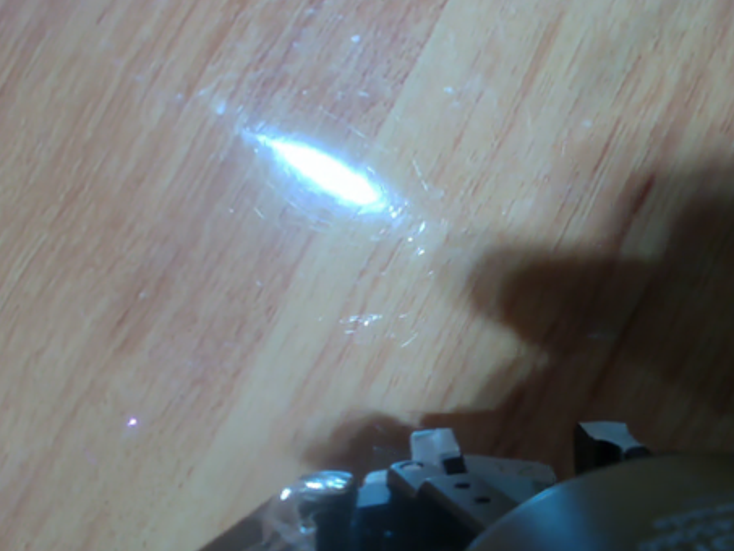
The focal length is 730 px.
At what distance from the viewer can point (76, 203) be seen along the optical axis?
240 mm

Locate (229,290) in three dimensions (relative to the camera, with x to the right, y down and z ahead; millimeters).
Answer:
(-45, 5, 240)

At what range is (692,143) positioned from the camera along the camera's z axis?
0.228 meters

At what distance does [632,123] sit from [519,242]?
51 millimetres

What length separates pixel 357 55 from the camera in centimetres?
23.2

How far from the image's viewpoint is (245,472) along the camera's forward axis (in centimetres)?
24.4

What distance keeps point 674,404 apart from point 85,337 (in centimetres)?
19.3

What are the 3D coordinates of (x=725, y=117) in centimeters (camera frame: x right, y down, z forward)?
(11.2, -4.9, 22.7)

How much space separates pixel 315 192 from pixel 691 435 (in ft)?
0.474

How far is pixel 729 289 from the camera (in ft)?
0.756

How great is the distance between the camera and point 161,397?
0.244m

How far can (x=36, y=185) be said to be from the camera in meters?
0.241

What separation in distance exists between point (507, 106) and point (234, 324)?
0.112 metres

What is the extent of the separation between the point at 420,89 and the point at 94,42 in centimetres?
10.4

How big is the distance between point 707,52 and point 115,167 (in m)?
0.189

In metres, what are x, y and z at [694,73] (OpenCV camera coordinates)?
(0.102, -0.063, 0.227)

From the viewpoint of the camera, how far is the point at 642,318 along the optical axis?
23.3 centimetres

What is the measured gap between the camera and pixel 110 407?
0.245 m
